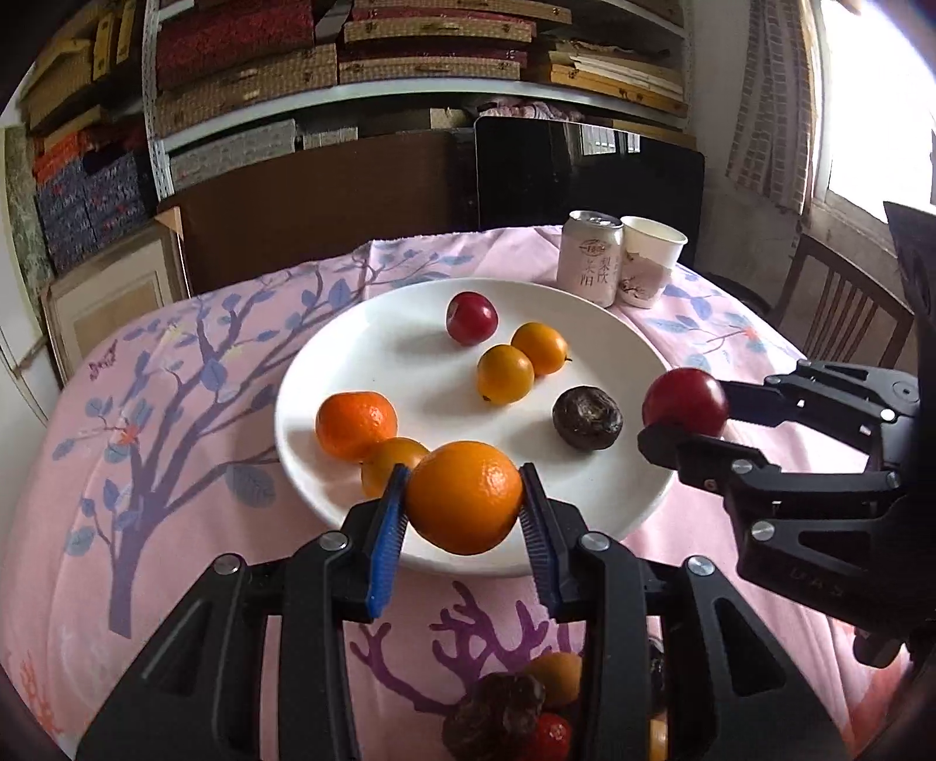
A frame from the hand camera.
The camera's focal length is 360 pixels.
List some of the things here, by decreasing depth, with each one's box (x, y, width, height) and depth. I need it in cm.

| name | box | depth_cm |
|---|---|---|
| black monitor | [475, 116, 229, 150] | 88.0 |
| beverage can | [556, 210, 67, 97] | 30.7 |
| paper cup | [618, 217, 70, 91] | 29.5 |
| white plate | [275, 279, 398, 297] | 27.9 |
| red tomato | [446, 292, 52, 54] | 26.1 |
| dark wrinkled fruit | [552, 386, 71, 65] | 19.4 |
| small yellow fruit | [524, 652, 58, 58] | 9.9 |

